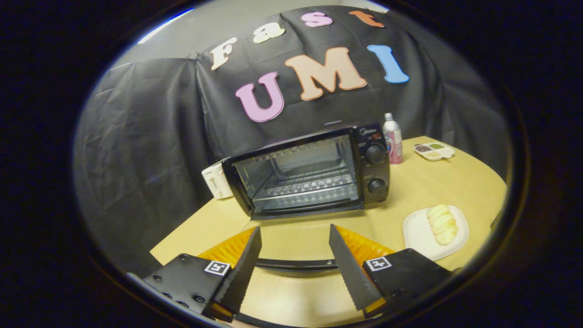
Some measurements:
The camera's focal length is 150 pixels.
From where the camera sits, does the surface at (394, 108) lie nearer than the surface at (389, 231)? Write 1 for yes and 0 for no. 0
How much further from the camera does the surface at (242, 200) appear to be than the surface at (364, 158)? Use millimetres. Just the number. 86
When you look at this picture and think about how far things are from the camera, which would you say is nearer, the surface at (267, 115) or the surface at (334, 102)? surface at (334, 102)
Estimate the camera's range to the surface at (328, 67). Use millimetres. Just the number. 546
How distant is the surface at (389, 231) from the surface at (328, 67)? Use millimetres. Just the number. 779
